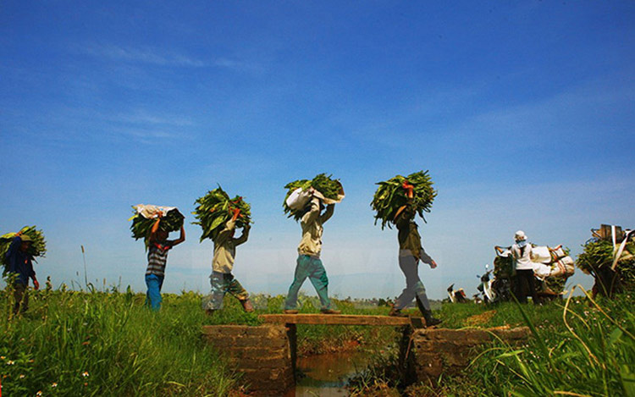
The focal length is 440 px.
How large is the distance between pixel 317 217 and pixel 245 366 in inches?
113

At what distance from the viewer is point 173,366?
228 inches

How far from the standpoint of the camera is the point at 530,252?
11.0 metres

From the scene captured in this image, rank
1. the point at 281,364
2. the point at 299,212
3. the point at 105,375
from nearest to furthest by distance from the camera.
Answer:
the point at 105,375 < the point at 281,364 < the point at 299,212

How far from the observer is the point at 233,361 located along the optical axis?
735cm

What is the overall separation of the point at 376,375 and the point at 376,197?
3321mm

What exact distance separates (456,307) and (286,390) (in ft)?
23.0

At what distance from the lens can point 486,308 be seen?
1191 centimetres

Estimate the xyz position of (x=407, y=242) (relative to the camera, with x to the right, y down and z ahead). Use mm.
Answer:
(1572, 768, 7754)

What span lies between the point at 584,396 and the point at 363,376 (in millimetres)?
6745

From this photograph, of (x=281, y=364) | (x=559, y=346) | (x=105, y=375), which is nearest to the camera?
(x=559, y=346)

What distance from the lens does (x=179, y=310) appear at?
27.8 feet

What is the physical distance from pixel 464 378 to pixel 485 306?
255 inches

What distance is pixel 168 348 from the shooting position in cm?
627

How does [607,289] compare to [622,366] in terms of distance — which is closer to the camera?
[622,366]

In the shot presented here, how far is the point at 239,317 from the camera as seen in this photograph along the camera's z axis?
7.79 meters

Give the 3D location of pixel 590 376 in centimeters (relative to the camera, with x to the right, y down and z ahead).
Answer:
(159, 103, 258)

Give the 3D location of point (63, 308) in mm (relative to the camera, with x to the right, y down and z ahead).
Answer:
(-2811, 1220, 4930)

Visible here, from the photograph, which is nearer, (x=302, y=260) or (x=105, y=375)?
(x=105, y=375)

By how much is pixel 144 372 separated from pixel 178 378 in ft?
2.71

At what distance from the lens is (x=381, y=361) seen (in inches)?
339

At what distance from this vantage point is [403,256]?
7.80m
